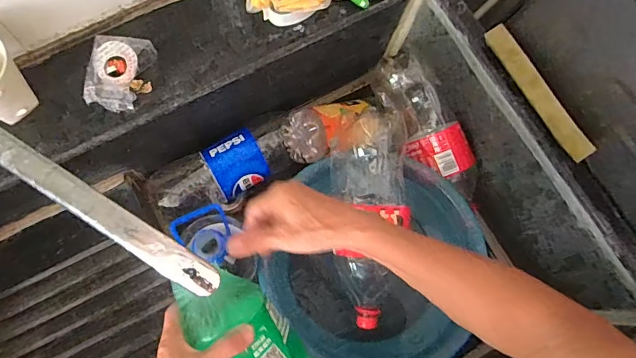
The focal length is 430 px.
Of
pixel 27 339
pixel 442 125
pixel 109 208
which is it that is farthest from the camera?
pixel 442 125

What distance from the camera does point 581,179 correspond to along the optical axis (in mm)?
619

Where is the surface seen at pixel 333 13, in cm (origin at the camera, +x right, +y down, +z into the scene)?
(1.8, -23.3, 63.0)

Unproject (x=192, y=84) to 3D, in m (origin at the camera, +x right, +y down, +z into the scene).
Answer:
(-0.172, -0.127, 0.580)

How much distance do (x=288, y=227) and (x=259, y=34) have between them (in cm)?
34.1

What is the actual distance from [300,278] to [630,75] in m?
0.492

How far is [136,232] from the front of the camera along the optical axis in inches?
13.35

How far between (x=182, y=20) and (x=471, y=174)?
55.3 cm

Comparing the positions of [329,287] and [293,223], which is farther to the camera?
[329,287]

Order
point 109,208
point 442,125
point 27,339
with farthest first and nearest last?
point 442,125
point 27,339
point 109,208

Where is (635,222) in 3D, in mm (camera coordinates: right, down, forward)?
(402, 58, 589)

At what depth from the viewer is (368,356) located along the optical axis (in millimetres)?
665

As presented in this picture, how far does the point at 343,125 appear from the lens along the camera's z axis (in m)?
0.685

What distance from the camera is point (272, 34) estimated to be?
61.6 cm

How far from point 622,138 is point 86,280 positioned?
2.420ft

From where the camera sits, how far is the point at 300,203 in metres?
0.390

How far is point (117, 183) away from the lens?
0.685m

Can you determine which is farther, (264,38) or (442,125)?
(442,125)

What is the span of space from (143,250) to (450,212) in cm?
53.5

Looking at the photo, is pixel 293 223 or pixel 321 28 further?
pixel 321 28

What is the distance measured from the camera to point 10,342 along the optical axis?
568mm

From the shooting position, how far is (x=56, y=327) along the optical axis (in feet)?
1.905

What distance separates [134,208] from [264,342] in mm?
389
